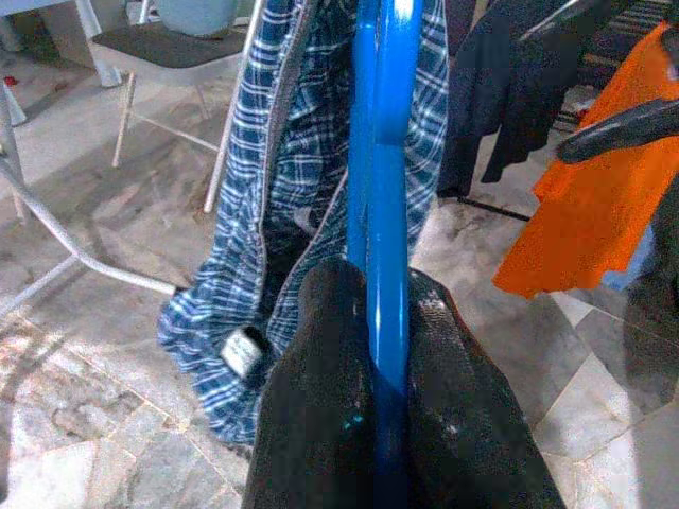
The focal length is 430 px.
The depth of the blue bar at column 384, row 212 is 74 mm.
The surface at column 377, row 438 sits 61 mm from the camera.
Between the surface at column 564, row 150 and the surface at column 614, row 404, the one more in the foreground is the surface at column 564, row 150.
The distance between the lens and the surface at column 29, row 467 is 773 mm.
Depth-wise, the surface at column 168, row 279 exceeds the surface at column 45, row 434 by 269 mm.
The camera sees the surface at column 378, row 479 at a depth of 61 mm.
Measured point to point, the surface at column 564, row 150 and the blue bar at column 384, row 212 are 215 mm apart.
